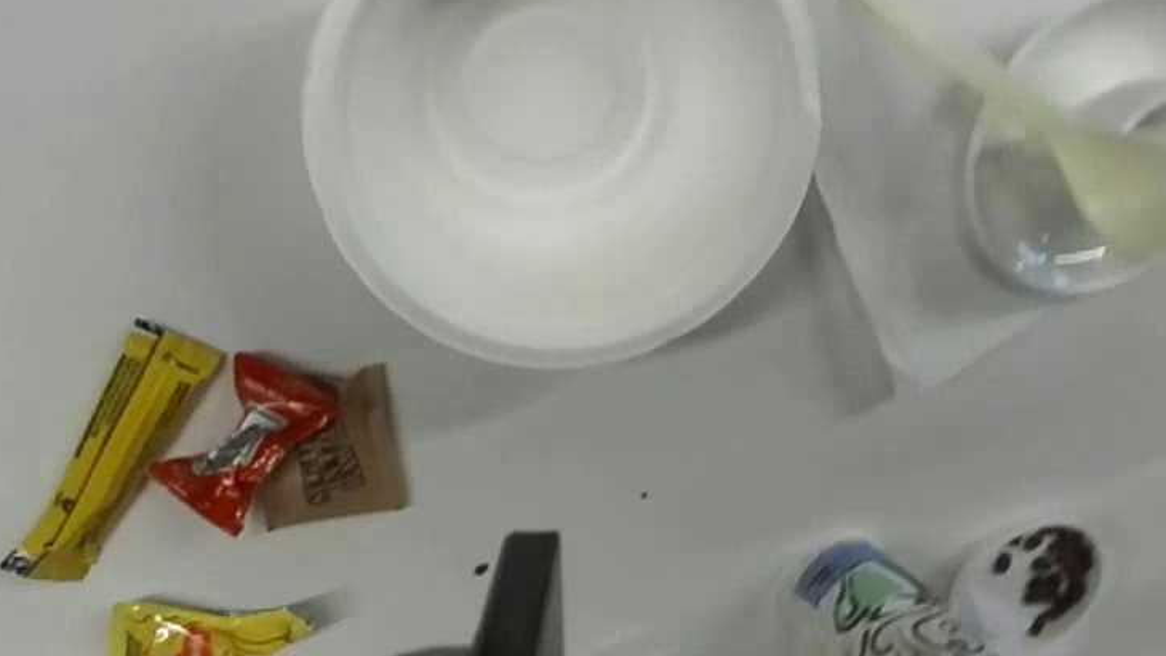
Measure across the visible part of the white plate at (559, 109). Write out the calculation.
Actual span ≈ 15.3 cm
Opposite edges: (312, 176), (807, 52)
Span in pixels = √((807 − 312)² + (176 − 52)²) = 510 px
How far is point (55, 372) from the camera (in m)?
0.395
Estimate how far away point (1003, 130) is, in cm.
44.6
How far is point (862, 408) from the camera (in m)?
0.499
